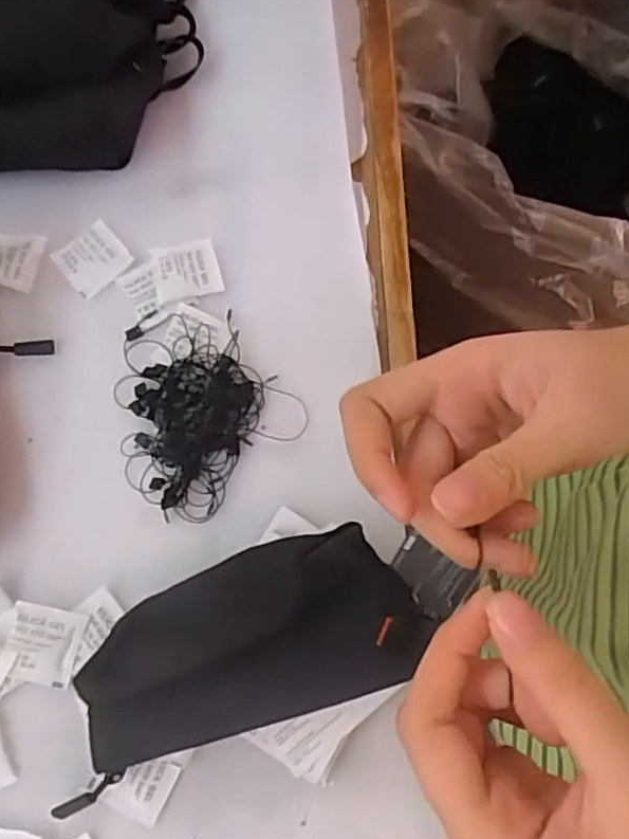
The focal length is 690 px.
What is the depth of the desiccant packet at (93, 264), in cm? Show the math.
Opposite edges: (66, 280), (120, 239)
Physical span: about 4.3 cm
Span in pixels = sqrt((120 - 66)^2 + (280 - 239)^2) = 68 px
Distance from the camera = focal length * physical span / span in pixels = 690 * 4.3 / 68 = 43.6 cm
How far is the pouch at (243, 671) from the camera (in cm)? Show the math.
Opposite edges: (91, 755), (435, 620)
Physical span: about 17.3 cm
Span in pixels = sqrt((435 - 91)^2 + (755 - 620)^2) = 370 px
Distance from the camera = focal length * physical span / span in pixels = 690 * 17.3 / 370 = 32.3 cm
